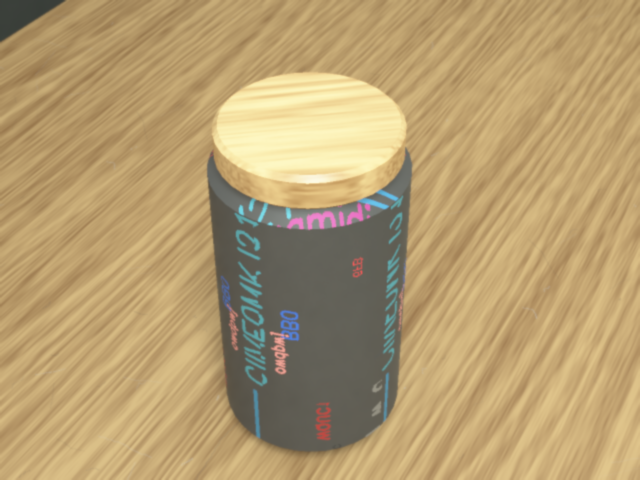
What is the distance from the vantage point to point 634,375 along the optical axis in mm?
492

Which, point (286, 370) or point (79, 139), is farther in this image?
point (79, 139)

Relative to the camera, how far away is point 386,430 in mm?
468

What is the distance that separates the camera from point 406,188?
1.280 ft

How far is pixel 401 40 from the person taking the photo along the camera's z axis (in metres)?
0.736

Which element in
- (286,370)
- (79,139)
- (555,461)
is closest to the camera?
(286,370)

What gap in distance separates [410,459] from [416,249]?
141mm

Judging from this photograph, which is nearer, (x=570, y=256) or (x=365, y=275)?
(x=365, y=275)

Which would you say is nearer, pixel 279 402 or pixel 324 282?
pixel 324 282

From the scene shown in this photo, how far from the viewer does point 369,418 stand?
1.478 feet

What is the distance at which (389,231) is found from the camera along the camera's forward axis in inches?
15.35

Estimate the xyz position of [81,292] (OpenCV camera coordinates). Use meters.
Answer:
(-0.122, 0.027, 0.538)

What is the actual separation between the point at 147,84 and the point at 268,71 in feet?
0.265

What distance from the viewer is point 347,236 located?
0.377 meters

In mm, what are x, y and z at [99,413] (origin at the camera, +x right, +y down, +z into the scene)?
(-100, 79, 476)

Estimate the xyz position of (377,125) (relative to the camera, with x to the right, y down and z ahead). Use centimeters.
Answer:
(2.1, -4.2, 38.6)

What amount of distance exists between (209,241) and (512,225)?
0.166m

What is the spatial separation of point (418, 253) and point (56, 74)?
0.965 feet

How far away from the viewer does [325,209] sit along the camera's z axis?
0.373 meters

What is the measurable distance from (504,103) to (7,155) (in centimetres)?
31.1

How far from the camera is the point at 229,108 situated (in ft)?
1.296

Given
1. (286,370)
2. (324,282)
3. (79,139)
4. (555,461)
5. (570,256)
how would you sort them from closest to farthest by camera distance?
(324,282) < (286,370) < (555,461) < (570,256) < (79,139)
